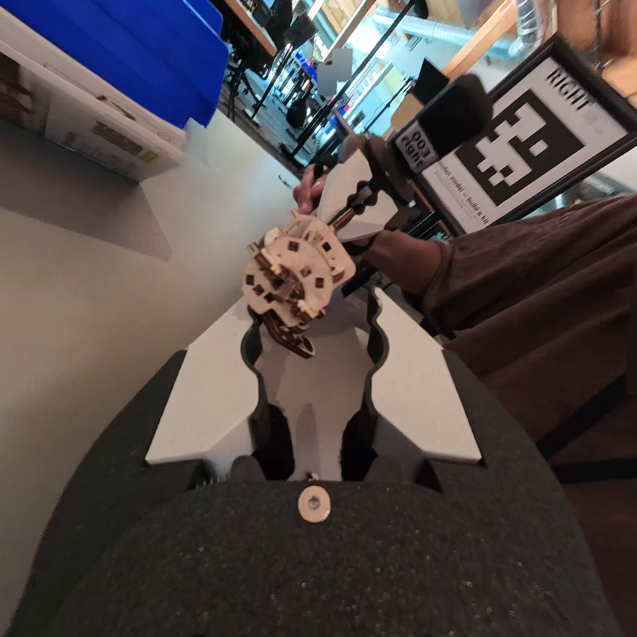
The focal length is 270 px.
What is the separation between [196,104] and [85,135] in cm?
17.9

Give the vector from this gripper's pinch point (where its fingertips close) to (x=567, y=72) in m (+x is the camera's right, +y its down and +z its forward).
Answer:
(0.434, -0.413, 0.312)

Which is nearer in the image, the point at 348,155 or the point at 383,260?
the point at 348,155

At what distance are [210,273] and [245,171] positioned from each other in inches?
9.89

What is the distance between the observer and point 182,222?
224 millimetres

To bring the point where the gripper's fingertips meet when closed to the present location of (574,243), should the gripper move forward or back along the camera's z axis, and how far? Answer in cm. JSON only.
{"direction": "forward", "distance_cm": 19.9}

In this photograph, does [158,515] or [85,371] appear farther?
[85,371]

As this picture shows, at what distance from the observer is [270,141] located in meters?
3.220

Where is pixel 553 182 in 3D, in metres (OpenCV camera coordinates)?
(0.431, -0.250, 0.490)

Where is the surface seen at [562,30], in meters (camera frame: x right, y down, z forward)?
(2.891, -3.413, 3.162)

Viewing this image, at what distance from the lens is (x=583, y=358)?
0.287m

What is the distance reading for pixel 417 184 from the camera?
60.4 cm

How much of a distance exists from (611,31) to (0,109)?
17.939ft

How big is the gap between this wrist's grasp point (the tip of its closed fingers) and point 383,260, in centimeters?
32.9

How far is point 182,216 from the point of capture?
22.8cm

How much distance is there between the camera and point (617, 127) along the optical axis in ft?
1.452

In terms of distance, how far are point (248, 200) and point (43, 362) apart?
285mm

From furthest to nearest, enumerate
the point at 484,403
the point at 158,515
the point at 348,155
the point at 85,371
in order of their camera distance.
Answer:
the point at 348,155 → the point at 85,371 → the point at 484,403 → the point at 158,515

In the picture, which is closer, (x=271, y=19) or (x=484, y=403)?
(x=484, y=403)

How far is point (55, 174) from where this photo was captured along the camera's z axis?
0.164 m

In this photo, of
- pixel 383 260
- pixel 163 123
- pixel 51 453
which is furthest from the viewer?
pixel 383 260

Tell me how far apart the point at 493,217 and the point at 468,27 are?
4466 millimetres

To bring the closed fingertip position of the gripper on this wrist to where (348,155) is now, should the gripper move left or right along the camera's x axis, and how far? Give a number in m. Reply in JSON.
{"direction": "right", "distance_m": 0.024}

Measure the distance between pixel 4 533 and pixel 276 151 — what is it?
12.132ft

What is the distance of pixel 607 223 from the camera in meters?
0.333

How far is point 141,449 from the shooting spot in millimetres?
62

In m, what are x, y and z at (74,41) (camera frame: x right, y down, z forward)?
(-0.216, -0.245, 0.236)
